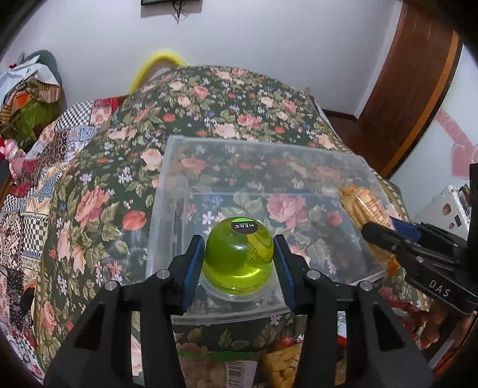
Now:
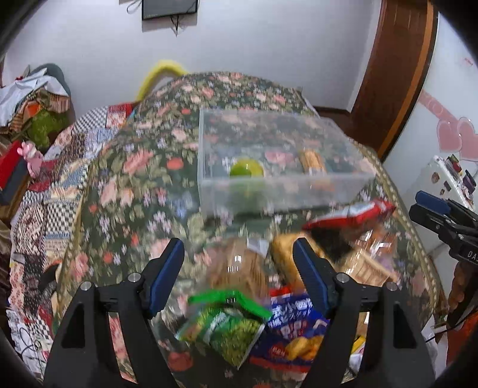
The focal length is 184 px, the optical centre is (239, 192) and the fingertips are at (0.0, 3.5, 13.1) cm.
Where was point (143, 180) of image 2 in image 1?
[95, 241]
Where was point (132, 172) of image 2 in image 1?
[84, 223]
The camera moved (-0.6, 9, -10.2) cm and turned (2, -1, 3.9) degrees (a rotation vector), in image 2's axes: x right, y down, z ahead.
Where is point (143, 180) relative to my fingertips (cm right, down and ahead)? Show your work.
Same point in image 1: (95, 241)
Lens distortion: too large to triangulate
Estimated depth: about 25.8 cm
Right of the camera: about -14.9 cm
Down from the camera: about -1.9 cm
Offset = (right, down, depth) - fingertips = (-14.9, -1.9, 25.8) - (0.0, 3.5, 13.1) = (-14.9, -5.4, 12.7) cm
Would the fingertips close on that exact spot? no
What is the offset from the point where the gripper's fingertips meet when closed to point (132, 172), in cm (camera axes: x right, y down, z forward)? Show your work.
Same point in image 1: (84, 223)
Lens distortion: too large to triangulate
Estimated depth: about 26.7 cm
Right of the camera: about -17.7 cm
Down from the camera: about -3.4 cm
Offset = (right, down, depth) - fingertips = (-17.7, -3.4, 26.7) - (0.0, 3.5, 13.1) = (-17.7, -6.9, 13.6) cm
Would the fingertips close on that exact spot? no
